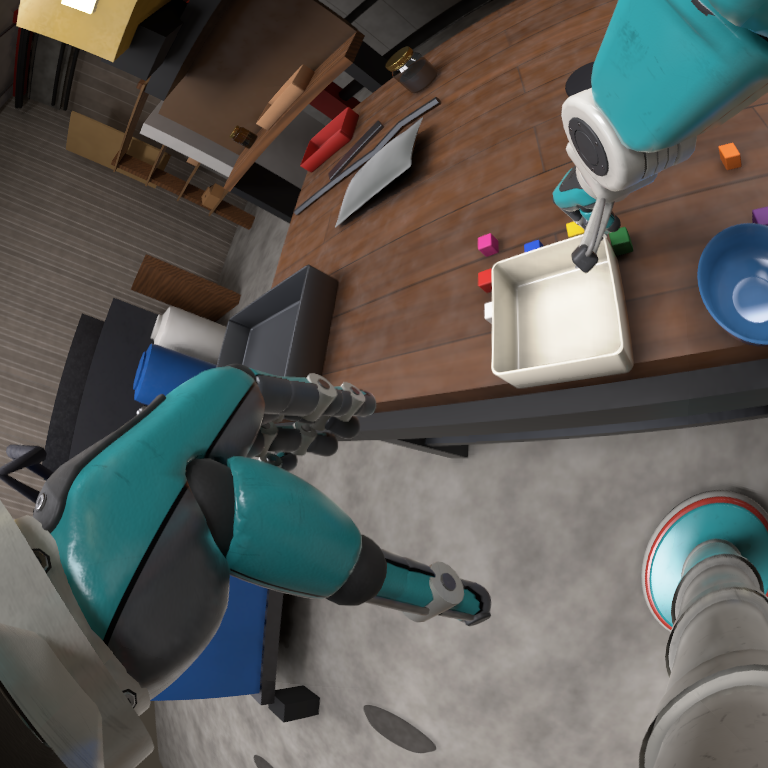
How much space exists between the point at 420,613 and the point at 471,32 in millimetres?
1255

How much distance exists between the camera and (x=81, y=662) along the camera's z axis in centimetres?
2.3

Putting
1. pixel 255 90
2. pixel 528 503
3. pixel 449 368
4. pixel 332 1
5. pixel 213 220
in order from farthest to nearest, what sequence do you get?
pixel 213 220
pixel 332 1
pixel 255 90
pixel 528 503
pixel 449 368

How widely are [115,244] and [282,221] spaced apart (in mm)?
2568

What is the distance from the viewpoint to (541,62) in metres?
0.526

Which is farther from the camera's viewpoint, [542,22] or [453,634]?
[453,634]

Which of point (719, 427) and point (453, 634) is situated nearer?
point (719, 427)

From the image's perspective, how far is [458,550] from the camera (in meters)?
1.333

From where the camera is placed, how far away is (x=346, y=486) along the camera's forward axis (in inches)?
74.33

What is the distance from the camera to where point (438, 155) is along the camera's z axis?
66.8 centimetres

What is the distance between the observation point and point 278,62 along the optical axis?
148.5 cm

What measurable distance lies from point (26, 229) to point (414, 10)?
5.298 metres

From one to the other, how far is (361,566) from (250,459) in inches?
1.07

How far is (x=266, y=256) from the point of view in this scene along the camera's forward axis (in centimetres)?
388.4

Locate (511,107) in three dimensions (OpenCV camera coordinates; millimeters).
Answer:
(232, -503, 554)

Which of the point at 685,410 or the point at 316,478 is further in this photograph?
the point at 316,478

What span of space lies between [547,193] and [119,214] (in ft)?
19.159

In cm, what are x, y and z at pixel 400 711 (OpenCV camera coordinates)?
(7.0, 138.2, 122.8)

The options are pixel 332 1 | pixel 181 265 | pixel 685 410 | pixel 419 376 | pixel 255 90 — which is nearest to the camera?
pixel 685 410

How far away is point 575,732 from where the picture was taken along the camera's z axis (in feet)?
2.503

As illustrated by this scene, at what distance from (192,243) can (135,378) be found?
283.8 cm

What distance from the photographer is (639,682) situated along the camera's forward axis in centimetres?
71.3

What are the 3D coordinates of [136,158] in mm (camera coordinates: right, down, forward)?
(-3167, -2886, 3667)
